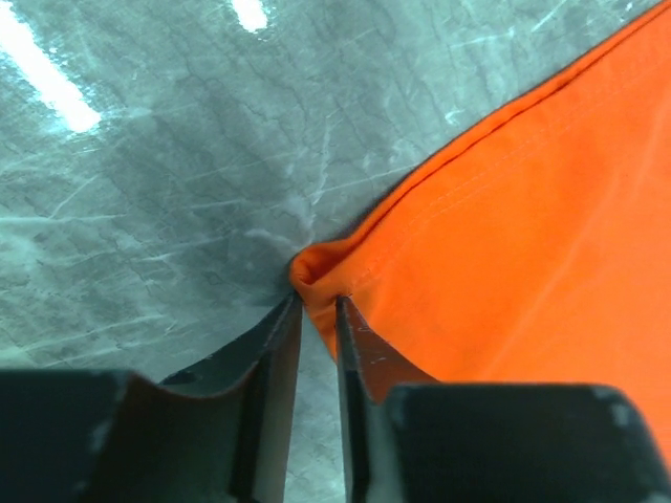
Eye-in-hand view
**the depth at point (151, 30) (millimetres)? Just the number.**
103

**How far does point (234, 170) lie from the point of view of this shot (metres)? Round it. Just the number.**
0.13

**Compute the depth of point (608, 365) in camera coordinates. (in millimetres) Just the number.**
251

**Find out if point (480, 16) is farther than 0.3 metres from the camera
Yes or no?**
no

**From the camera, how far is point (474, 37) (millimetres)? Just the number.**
133

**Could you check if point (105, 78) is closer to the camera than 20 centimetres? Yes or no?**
yes

